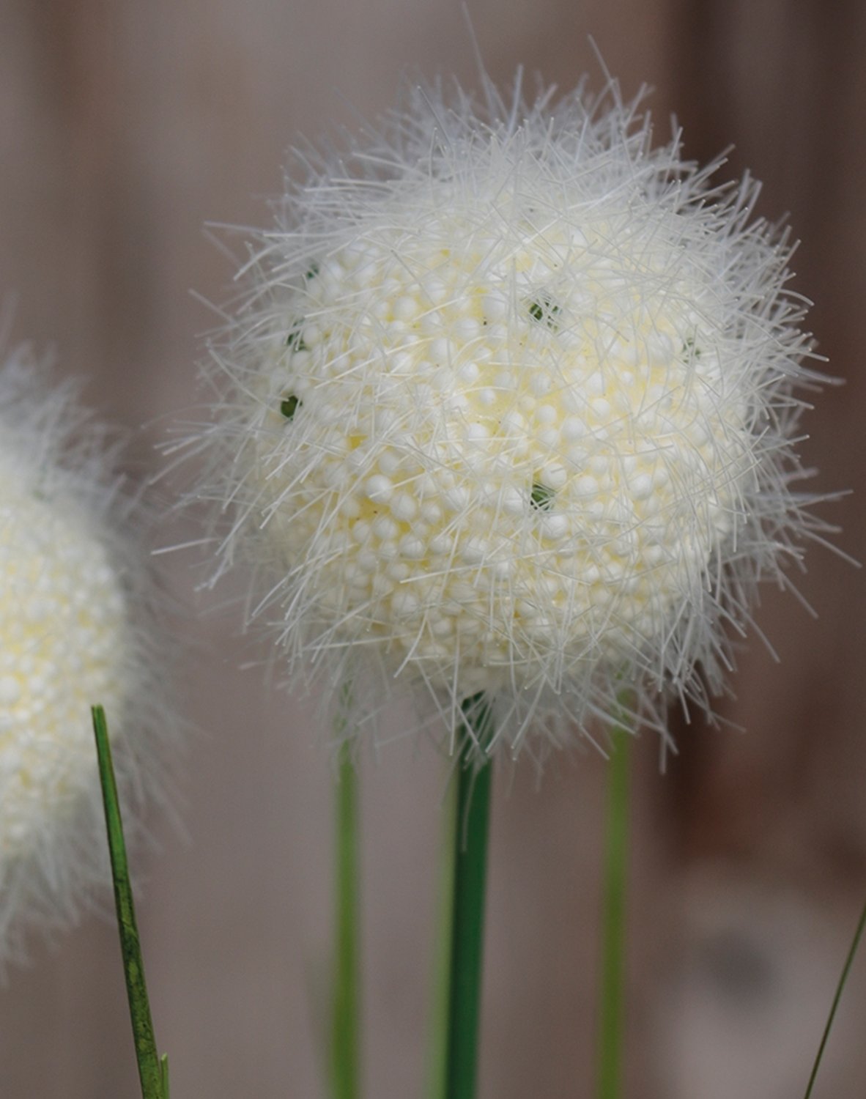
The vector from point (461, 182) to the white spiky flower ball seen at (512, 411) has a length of 3 centimeters.
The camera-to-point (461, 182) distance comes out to 17 centimeters.
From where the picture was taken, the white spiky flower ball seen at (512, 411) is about 15 centimeters away.
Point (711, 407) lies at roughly 16 centimeters from the camera.
